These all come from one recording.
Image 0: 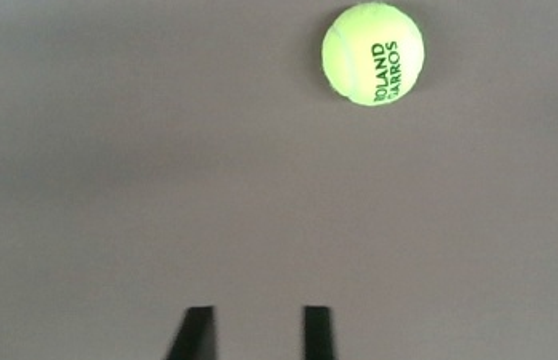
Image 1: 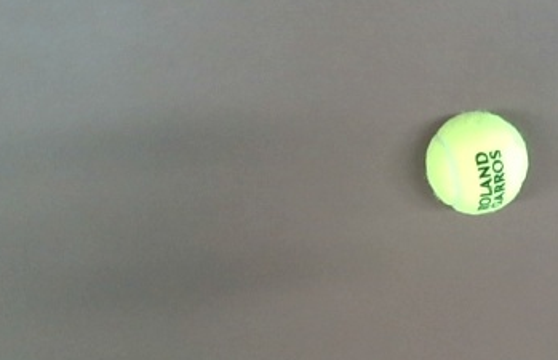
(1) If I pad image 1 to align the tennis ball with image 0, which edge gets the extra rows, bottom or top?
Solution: bottom
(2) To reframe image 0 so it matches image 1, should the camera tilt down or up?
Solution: up
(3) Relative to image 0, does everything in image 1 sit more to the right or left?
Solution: right
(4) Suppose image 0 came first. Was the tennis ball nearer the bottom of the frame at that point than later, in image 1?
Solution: no
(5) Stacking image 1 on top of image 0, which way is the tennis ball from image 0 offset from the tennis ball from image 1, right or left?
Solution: left
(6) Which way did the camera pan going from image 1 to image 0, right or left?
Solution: right
